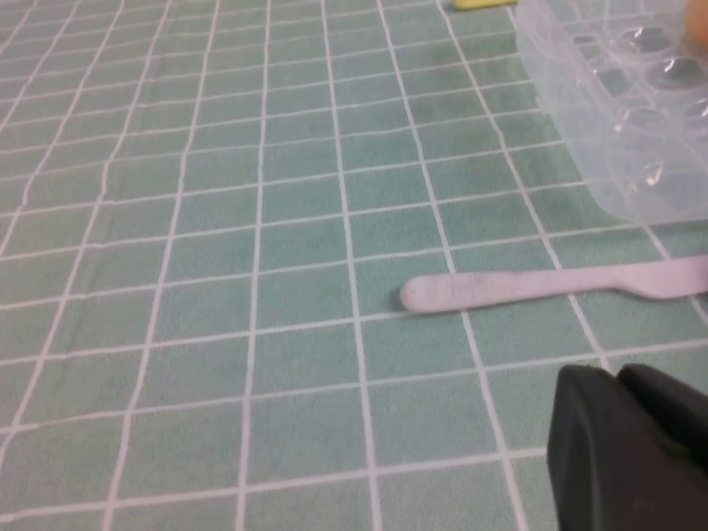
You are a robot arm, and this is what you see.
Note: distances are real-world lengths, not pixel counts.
Can you measure the spot at column 616, row 263 to the spot at column 127, row 229? No need to be exact. 25 cm.
Depth of the spot at column 71, row 18 from the viewer? No need to be exact. 63 cm.
Check whether the distance from the camera to the spot at column 373, row 367 exceeds 56 cm. Return a boolean. False
How far is the spot at column 127, row 229 from where the picture was taken? No need to be exact. 37 cm.
